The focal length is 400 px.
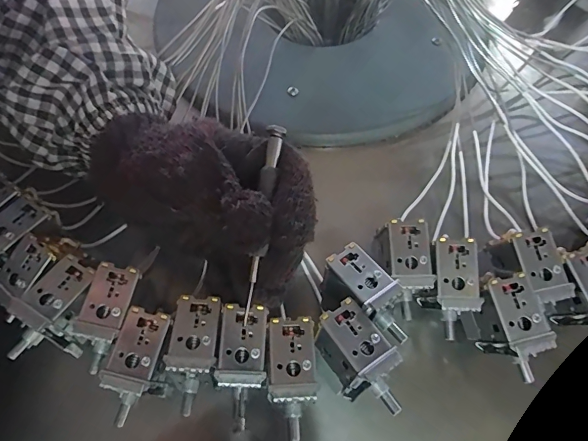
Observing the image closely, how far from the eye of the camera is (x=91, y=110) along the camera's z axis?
222mm

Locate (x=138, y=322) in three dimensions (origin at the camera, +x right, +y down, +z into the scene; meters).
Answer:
(-0.076, 0.050, 0.197)

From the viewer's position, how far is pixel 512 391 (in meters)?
0.510

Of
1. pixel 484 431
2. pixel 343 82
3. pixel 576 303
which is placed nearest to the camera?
pixel 576 303

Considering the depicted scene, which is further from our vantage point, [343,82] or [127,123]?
[343,82]

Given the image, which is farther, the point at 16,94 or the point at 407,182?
the point at 407,182

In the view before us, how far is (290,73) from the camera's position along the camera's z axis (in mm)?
345

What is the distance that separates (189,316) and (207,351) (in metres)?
0.021

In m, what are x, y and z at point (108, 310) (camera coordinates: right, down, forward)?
(-0.093, 0.045, 0.201)

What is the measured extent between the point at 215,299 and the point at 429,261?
0.115m

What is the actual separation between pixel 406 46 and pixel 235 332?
1.007ft

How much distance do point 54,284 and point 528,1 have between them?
52.0 centimetres

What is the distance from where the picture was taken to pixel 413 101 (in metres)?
0.338

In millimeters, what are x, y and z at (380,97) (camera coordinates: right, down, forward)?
(74, -105, 342)

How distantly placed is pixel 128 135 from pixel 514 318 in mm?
220

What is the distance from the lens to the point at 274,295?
0.199m

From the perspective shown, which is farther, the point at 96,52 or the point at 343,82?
the point at 343,82

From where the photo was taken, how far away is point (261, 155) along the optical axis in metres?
0.205

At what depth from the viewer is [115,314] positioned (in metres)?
0.200

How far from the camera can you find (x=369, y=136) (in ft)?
1.066

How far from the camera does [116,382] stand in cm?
18.4

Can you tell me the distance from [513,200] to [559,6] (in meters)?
0.264

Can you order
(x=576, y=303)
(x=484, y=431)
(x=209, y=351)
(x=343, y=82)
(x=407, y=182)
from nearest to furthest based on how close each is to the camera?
(x=209, y=351)
(x=576, y=303)
(x=407, y=182)
(x=343, y=82)
(x=484, y=431)
